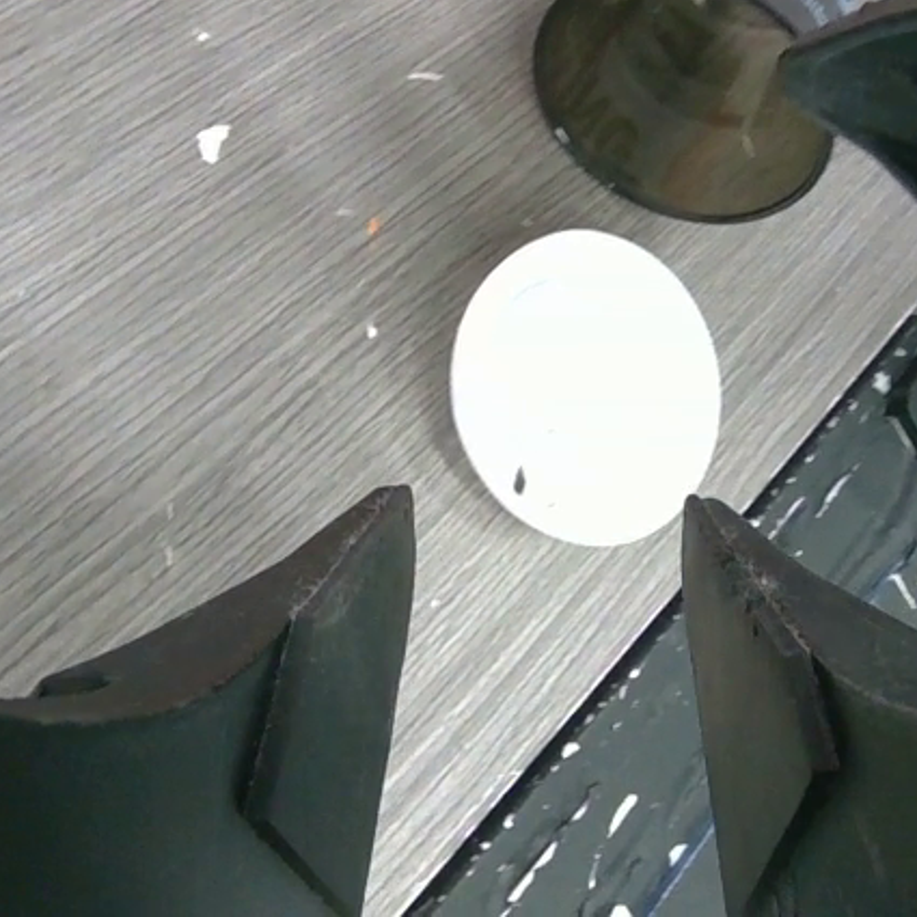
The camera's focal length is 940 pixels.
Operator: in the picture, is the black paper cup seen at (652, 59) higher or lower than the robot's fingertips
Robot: In the picture, the black paper cup seen at (652, 59) appears higher than the robot's fingertips.
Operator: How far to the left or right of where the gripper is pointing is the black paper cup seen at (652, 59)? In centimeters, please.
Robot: It's 3.0 centimeters to the right.
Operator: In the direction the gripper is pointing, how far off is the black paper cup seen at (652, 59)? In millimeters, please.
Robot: Something like 180 millimeters.
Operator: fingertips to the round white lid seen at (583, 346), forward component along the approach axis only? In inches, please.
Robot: Approximately 4.6 inches.
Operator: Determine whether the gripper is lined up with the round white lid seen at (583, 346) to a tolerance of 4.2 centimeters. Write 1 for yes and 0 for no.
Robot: 0
